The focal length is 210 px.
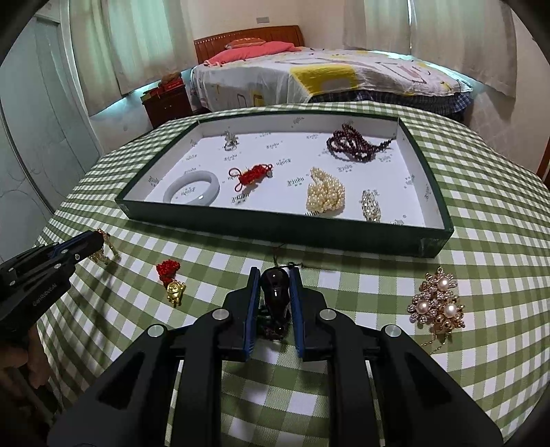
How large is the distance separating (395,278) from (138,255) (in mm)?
231

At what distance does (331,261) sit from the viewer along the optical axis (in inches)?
5.93

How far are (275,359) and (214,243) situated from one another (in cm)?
10.8

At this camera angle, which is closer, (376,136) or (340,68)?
(376,136)

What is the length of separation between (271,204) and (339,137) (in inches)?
5.70

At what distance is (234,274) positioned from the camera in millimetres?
155

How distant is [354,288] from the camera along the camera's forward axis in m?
0.13

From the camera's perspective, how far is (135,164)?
1.112ft

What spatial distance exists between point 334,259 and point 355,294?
32 millimetres

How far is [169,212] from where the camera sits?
177 millimetres

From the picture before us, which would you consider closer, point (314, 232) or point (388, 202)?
point (314, 232)

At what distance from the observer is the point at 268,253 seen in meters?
0.16

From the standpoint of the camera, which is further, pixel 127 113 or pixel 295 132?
pixel 127 113

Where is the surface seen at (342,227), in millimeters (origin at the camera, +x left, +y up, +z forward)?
(-44, -4, 133)

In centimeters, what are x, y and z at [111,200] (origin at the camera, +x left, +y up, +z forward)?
(26.8, 3.5, 26.8)

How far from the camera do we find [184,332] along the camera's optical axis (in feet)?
0.22

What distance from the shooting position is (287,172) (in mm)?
231
